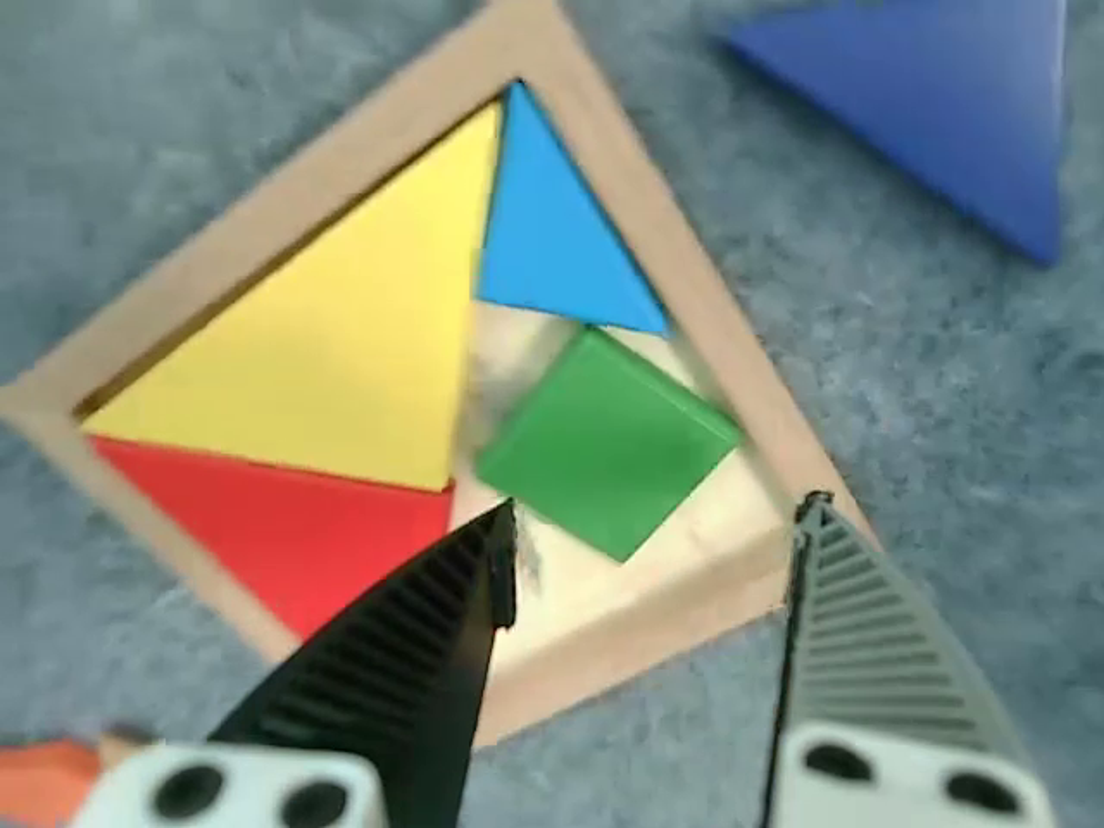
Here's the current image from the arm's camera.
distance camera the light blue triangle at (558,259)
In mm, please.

128 mm

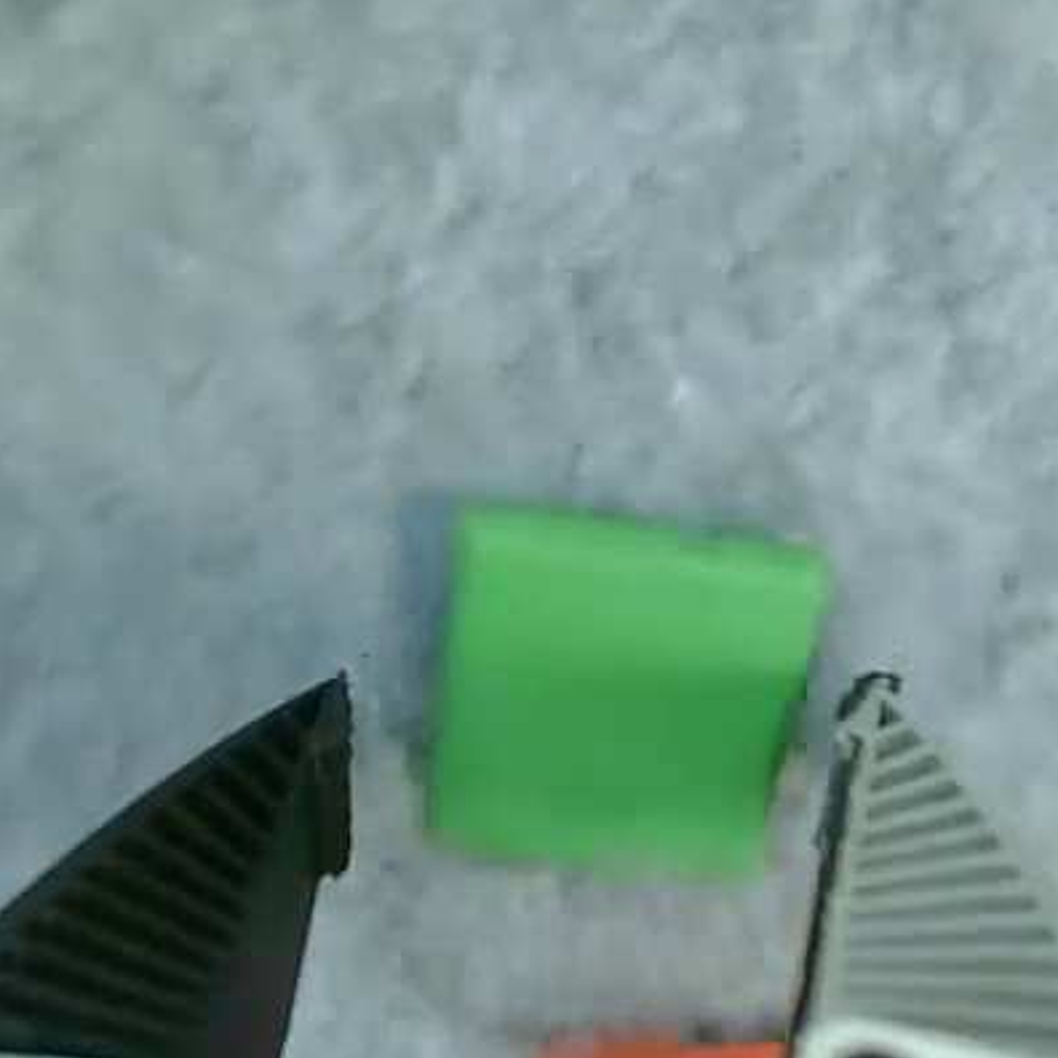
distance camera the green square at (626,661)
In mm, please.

115 mm

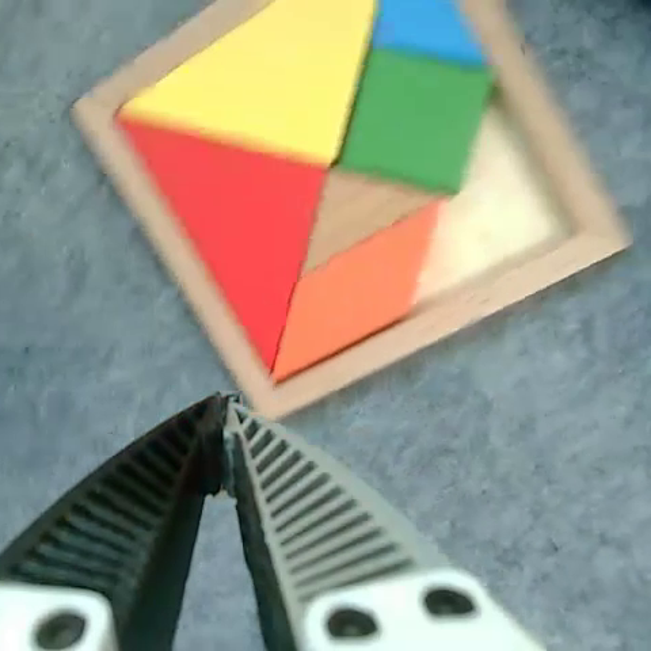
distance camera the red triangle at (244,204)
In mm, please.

187 mm

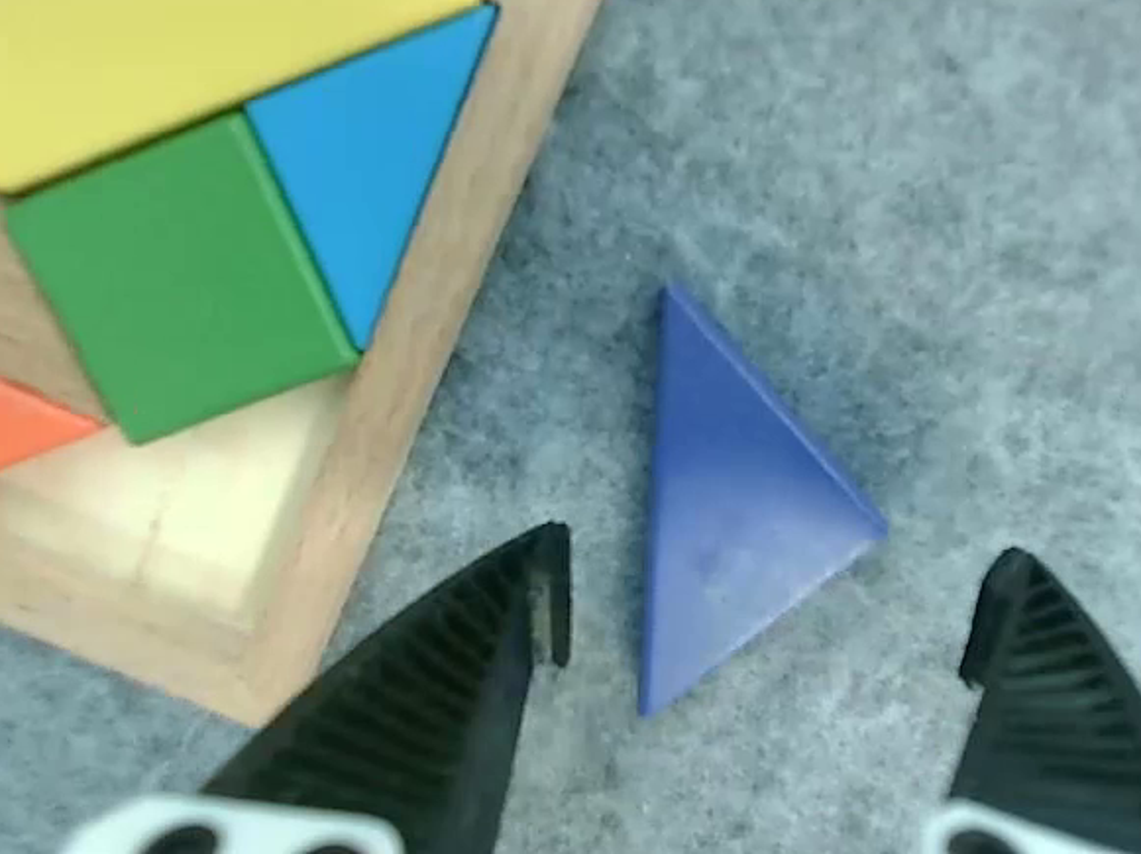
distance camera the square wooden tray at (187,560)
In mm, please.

136 mm

